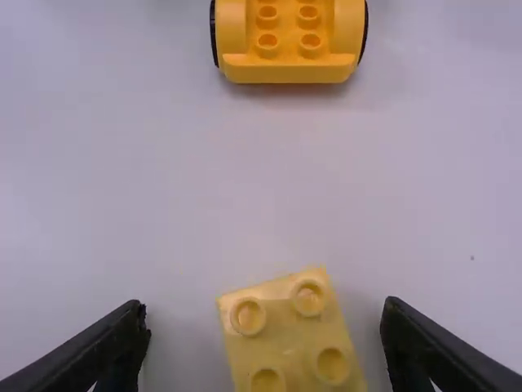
TCP lateral offset to the paler yellow block @ [289, 343]	right: 0.6 cm
the paler yellow block @ [289, 343] observed depth	8.2 cm
